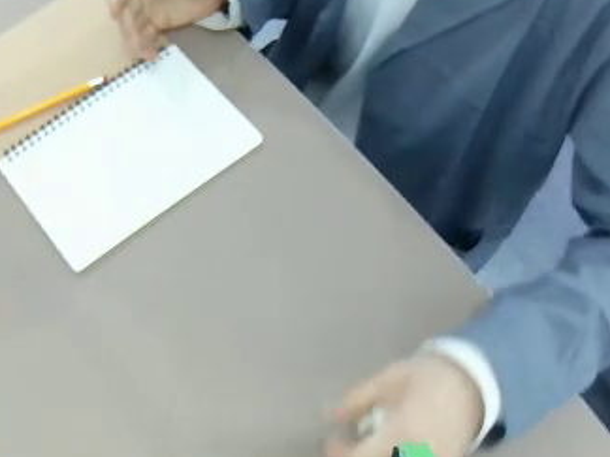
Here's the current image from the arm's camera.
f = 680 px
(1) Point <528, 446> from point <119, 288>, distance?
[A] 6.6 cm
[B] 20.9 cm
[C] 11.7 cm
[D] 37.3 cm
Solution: [D]
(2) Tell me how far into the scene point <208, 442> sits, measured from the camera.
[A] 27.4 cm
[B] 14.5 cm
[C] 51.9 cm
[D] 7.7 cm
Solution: [C]
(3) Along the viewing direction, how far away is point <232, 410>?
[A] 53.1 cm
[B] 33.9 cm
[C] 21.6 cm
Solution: [A]
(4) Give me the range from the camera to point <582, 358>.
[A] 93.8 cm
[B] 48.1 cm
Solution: [B]
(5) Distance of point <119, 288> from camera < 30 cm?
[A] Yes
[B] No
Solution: [B]
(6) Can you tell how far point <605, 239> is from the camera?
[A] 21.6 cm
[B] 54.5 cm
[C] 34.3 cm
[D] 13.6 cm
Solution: [B]
